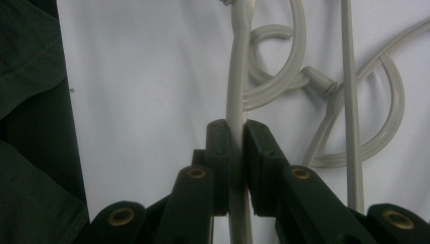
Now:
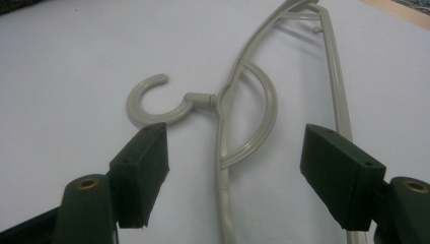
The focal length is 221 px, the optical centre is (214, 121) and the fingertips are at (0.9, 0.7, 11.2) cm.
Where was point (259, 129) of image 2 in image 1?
[360, 147]
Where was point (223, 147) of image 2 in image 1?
[320, 147]
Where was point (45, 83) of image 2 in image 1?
out of view
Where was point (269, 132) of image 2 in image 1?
[373, 154]
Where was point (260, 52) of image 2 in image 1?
[409, 47]
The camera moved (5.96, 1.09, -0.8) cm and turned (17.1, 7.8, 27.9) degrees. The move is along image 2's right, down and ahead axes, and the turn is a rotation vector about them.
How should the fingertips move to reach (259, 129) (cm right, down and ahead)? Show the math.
Same point in image 1: (360, 147)
Lens distortion: small
Without the rotation = (360, 147) rotated by (-17.1, -7.8, -27.9) degrees = (335, 147)
Shift in x = 335 - 259 = 76 px
Pixels from centre = 335 - 214 = 121 px
Depth = (focal length × move right - pixels from centre × move ahead) / shift = (221 × 5.96 - 121 × (-0.8)) / 76 = (1317.16 - (-96.8)) / 76 = 1413.96 / 76 = 18.6 cm
Right of the camera = (x - centre x) × depth / focal length = (259 - 214) × 18.6 / 221 = 3.8 cm
Down from the camera = (y - centre y) × depth / focal length = (129 - 121) × 18.6 / 221 = 0.7 cm
From the fingertips = (right, down, depth) - fingertips = (3.8, 0.7, 18.6) - (0.9, 0.7, 11.2) = (2.9, 0.0, 7.4) cm
Between the fingers? no
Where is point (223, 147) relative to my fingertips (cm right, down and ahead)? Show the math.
Same point in image 1: (320, 147)
Lens distortion: small
Without the rotation = (320, 147) rotated by (-17.1, -7.8, -27.9) degrees = (305, 165)
Shift in x = 305 - 223 = 82 px
Pixels from centre = 305 - 214 = 91 px
Depth = (focal length × move right - pixels from centre × move ahead) / shift = (221 × 5.96 - 91 × (-0.8)) / 82 = (1317.16 - (-72.8)) / 82 = 1389.96 / 82 = 17.0 cm
Right of the camera = (x - centre x) × depth / focal length = (223 - 214) × 17.0 / 221 = 0.7 cm
Down from the camera = (y - centre y) × depth / focal length = (147 - 121) × 17.0 / 221 = 2.0 cm
From the fingertips = (right, down, depth) - fingertips = (0.7, 2.0, 17.0) - (0.9, 0.7, 11.2) = (-0.2, 1.3, 5.8) cm
Between the fingers? no
